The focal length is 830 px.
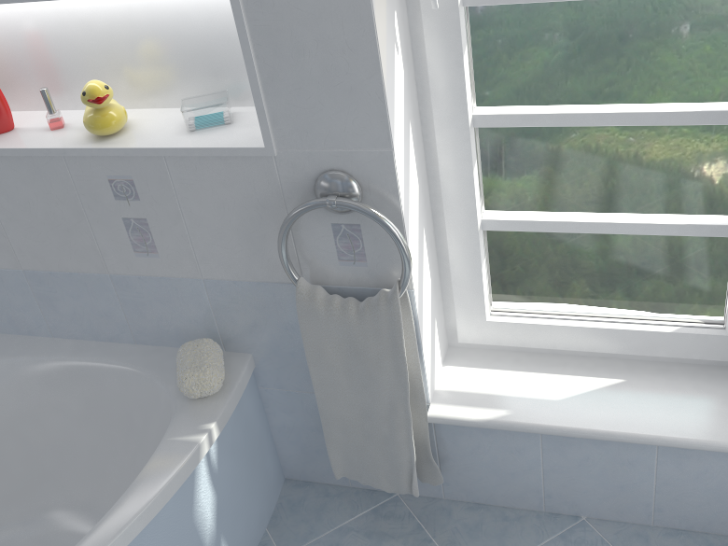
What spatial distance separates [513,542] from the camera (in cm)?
200

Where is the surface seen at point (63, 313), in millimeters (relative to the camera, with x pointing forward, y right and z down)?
(2131, -770, 102)

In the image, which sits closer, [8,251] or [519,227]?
[519,227]

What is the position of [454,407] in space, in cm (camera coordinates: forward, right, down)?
(193, 21, 31)

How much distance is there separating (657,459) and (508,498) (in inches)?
15.5

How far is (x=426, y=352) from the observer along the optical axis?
188cm

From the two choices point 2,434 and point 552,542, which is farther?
point 2,434

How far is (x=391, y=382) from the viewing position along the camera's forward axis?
72.1 inches

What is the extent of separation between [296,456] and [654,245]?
1063 mm

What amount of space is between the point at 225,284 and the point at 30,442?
75cm

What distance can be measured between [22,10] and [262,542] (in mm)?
1392

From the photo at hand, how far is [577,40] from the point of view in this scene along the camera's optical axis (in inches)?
61.2

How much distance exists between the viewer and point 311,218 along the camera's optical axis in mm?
1726

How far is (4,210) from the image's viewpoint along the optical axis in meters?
1.97

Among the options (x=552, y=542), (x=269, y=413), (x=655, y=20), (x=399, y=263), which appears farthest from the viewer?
(x=269, y=413)

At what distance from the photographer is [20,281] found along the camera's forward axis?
210 centimetres

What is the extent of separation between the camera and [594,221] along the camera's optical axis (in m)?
1.77

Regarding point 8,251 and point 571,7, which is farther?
point 8,251

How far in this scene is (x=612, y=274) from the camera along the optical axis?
1.84 meters

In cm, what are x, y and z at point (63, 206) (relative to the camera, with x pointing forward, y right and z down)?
(191, -69, -15)

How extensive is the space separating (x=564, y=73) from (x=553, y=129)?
4.8 inches

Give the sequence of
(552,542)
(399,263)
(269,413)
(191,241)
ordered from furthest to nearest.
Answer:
(269,413) → (552,542) → (191,241) → (399,263)

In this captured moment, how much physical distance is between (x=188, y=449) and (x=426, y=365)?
0.55 m
